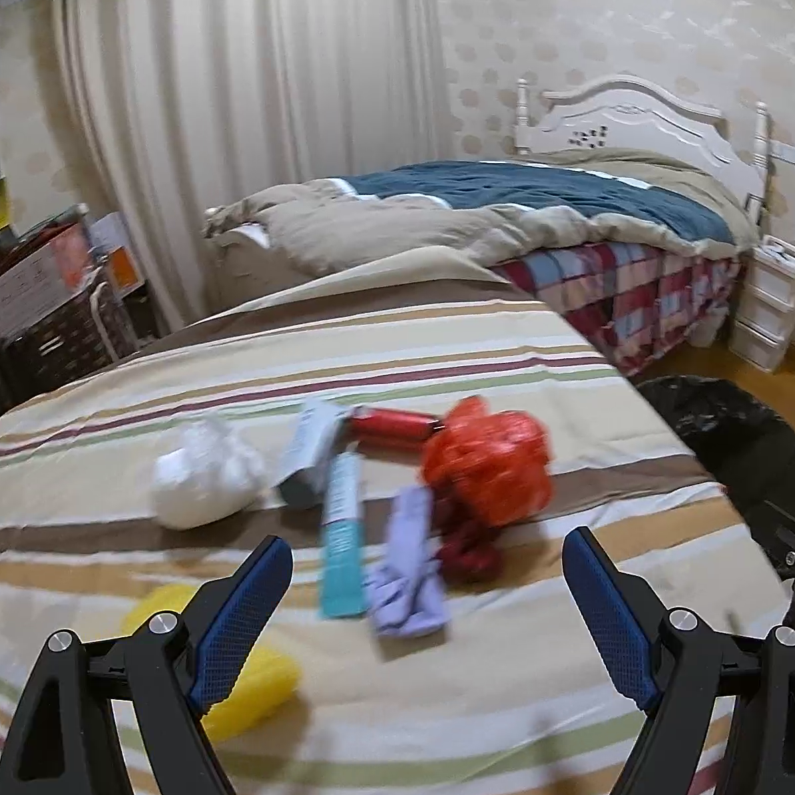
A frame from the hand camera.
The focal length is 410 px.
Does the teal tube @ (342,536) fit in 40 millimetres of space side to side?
Yes
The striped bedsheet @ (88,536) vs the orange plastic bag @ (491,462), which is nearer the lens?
orange plastic bag
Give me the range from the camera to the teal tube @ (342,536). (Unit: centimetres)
19.4
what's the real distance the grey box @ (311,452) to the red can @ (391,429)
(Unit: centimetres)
5.2
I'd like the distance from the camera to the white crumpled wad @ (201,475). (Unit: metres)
0.189
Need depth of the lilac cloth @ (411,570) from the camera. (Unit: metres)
0.168
